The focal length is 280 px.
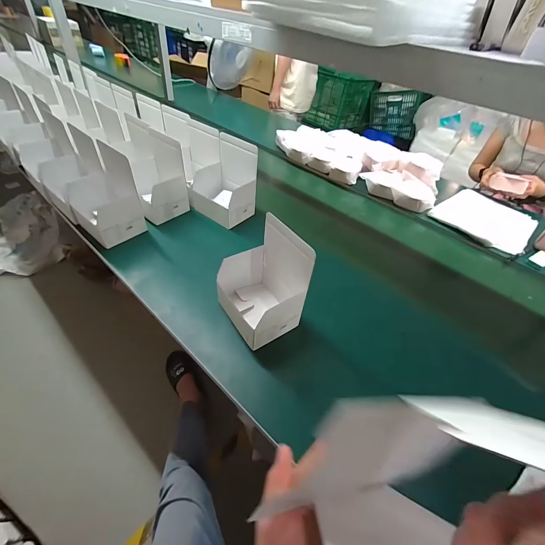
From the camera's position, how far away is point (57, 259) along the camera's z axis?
150.7 cm

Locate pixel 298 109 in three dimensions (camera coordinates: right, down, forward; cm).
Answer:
(19.2, -118.6, 202.8)

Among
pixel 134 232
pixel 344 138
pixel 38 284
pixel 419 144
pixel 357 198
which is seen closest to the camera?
pixel 134 232

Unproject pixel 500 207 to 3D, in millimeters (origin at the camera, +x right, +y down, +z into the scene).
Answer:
(864, -247, 1059)

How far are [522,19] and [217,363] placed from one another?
84.3cm

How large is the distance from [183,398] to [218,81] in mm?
1881

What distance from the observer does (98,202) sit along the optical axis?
0.743 meters

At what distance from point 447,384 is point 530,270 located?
0.473 m

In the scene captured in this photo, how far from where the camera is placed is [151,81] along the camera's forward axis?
87.79 inches

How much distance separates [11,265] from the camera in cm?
155.6

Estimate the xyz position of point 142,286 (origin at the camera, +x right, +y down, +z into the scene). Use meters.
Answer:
(-0.295, 0.031, 0.633)

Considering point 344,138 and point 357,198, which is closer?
point 357,198

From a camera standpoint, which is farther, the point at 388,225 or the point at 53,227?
the point at 53,227

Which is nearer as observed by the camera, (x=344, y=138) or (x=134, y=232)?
(x=134, y=232)

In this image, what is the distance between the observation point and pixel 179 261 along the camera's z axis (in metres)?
0.711

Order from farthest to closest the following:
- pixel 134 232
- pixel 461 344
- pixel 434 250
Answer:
pixel 434 250 > pixel 134 232 > pixel 461 344

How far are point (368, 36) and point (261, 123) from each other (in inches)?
70.18

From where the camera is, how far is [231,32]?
64.7 cm

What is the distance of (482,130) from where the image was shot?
1997mm

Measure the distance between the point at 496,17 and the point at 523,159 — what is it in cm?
84.3

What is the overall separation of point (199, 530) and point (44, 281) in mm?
1444

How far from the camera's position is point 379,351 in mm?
761

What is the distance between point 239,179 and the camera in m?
0.805
